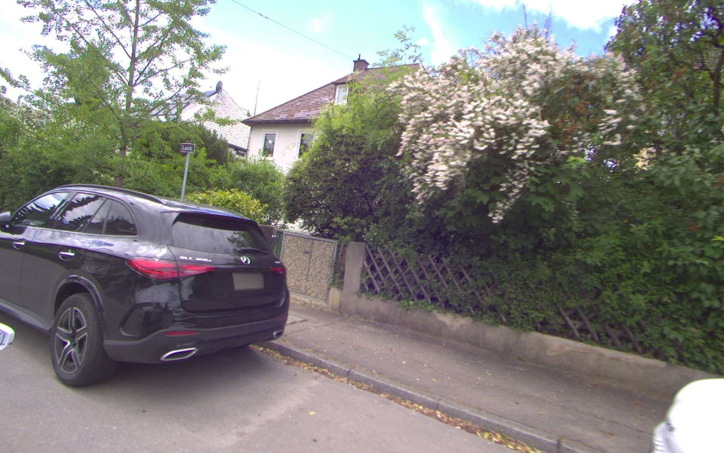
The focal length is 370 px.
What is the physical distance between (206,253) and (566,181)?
3706 mm

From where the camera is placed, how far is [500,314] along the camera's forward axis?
5168mm

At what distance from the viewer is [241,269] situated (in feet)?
10.9

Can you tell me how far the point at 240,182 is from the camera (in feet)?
33.6

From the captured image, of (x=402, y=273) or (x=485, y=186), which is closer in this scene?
(x=485, y=186)

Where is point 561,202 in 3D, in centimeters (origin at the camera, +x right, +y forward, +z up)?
(233, 438, 39)

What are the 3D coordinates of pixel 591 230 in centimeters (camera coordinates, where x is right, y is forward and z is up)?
(279, 456, 8)

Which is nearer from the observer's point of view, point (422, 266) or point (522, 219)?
point (522, 219)

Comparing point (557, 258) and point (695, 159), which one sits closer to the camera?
point (695, 159)

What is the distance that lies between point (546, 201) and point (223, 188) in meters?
7.60

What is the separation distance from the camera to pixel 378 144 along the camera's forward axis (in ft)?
17.9

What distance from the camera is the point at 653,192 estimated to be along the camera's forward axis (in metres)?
4.73

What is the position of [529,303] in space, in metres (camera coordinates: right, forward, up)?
(2.18, 4.89, -0.85)

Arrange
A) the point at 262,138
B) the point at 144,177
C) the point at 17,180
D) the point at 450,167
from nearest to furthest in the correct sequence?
the point at 450,167 < the point at 144,177 < the point at 17,180 < the point at 262,138

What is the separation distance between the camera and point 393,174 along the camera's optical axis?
6227mm

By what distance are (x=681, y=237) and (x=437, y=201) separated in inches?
110

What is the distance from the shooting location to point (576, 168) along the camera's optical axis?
3832mm

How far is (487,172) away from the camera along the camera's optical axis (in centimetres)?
433

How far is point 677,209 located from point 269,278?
4702mm

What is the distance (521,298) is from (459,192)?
1591 mm

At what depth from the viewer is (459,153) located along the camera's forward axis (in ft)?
11.8

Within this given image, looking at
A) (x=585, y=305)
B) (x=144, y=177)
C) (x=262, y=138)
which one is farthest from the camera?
(x=262, y=138)

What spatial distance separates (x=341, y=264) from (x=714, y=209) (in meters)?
4.92
